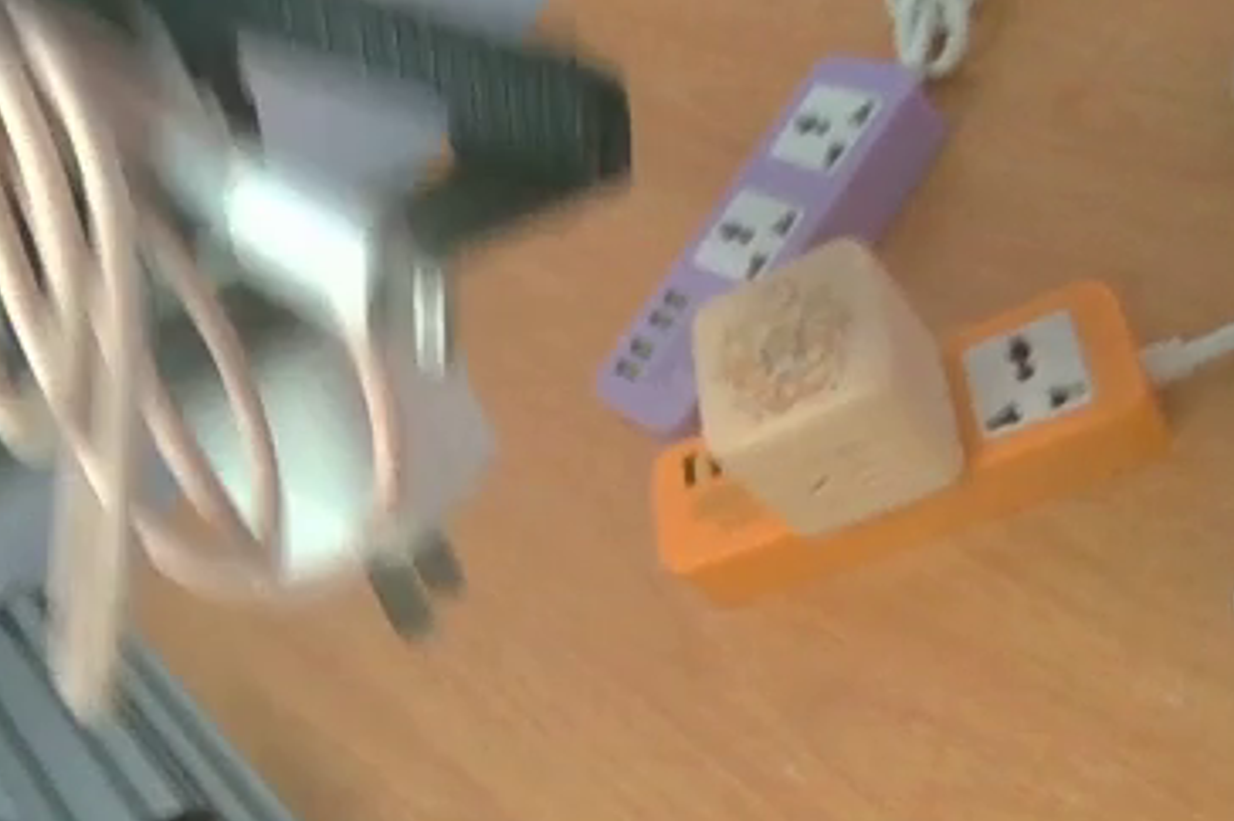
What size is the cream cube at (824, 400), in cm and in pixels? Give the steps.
Actual span ≈ 7.3 cm
Opposite edges: (766, 277), (878, 513)
Span in pixels = √((878 - 766)² + (513 - 277)²) = 261 px
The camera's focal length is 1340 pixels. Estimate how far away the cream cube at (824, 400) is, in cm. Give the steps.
Distance = focal length · actual span / span in pixels = 1340 · 7.3 / 261 = 37.5 cm
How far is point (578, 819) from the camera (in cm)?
44.0
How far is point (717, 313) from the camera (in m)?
0.380
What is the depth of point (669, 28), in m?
0.607
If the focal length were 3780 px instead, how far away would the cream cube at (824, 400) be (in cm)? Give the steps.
Distance = focal length · actual span / span in pixels = 3780 · 7.3 / 261 = 105.7 cm
